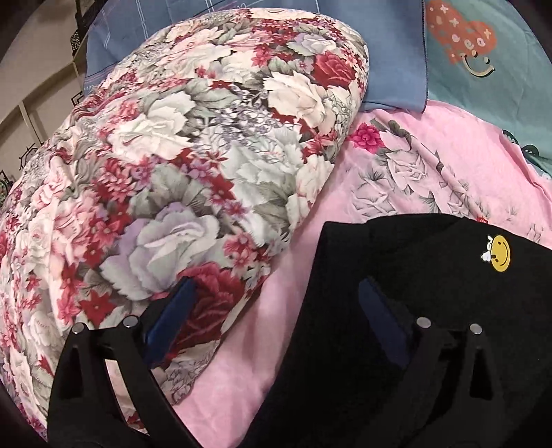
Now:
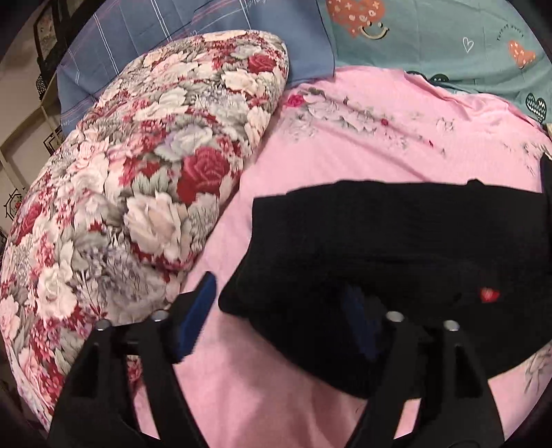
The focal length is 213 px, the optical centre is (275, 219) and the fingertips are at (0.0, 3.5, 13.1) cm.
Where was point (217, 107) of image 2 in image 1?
[242, 155]
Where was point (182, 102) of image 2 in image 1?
[179, 129]
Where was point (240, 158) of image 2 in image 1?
[268, 264]
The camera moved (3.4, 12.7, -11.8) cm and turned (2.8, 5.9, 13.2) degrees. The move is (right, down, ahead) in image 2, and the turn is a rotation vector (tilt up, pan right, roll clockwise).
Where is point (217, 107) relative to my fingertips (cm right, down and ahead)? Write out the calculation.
Same point in image 1: (242, 155)
Lens distortion: too large to triangulate
Depth: about 25.6 cm
Right of the camera: about -7.9 cm
Down from the camera: about -15.5 cm
From the fingertips = (right, down, depth) - fingertips = (-7.9, -15.5, 25.6) - (0.0, 3.5, 13.1) = (-7.9, -19.0, 12.5) cm
Would the fingertips close on that exact spot? no
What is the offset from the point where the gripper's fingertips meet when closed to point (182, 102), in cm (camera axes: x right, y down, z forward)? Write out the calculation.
Same point in image 1: (179, 129)
Lens distortion: too large to triangulate
Depth: about 24.7 cm
Right of the camera: about -13.2 cm
Down from the camera: about -16.5 cm
From the fingertips = (right, down, depth) - fingertips = (-13.2, -16.5, 24.7) - (0.0, 3.5, 13.1) = (-13.2, -20.0, 11.6) cm
Would the fingertips close on that exact spot? no
